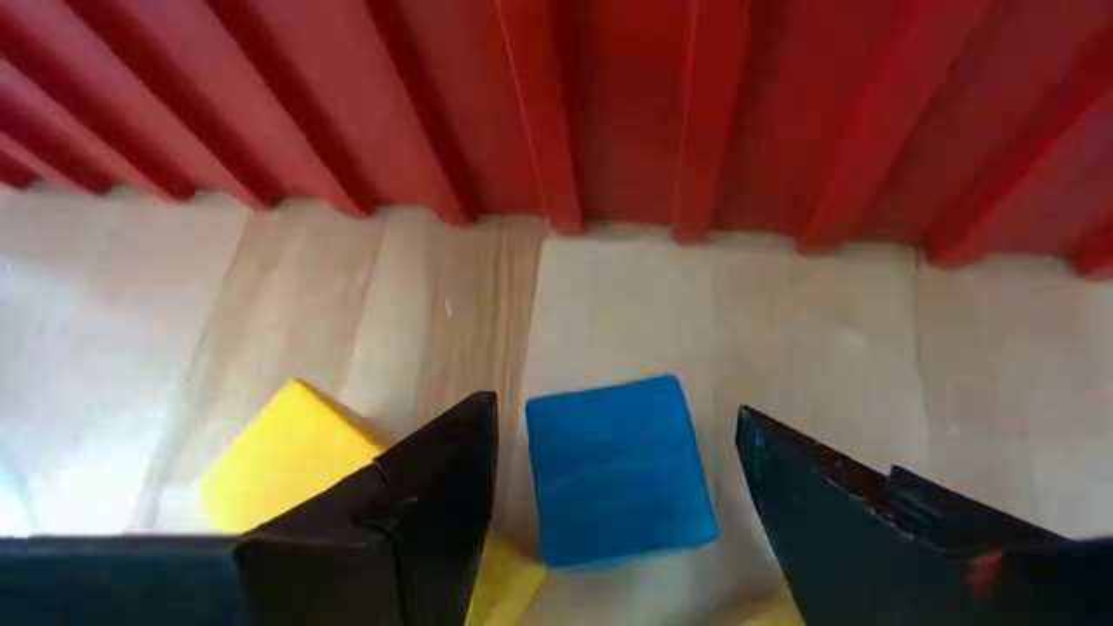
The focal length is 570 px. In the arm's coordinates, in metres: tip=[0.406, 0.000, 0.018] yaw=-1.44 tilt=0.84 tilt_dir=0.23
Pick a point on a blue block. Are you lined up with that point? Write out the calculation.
Blue block: pixel (619, 472)
Where the gripper would land if lowered straight down: (613, 416)
Offset right in the image ~ 0.001 m
Offset up in the image ~ -0.011 m
Image right, in the arm's axes = (cos(yaw), sin(yaw)) = (cos(-1.44), sin(-1.44)) = (0.130, -0.991)
Image up, in the arm's axes = (-sin(yaw), cos(yaw)) = (0.991, 0.130)
Move = offset right * image right + offset up * image up = 0.001 * (0.130, -0.991) + (-0.011) * (0.991, 0.130) = (-0.011, -0.002) m
New position = tip + move = (0.406, 0.000) + (-0.011, -0.002) = (0.395, -0.002) m
Length of the move = sqrt((-0.011)**2 + (-0.002)**2) = 0.011 m
Lined up (within 0.02 m)? 0.011 < 0.02, so yes
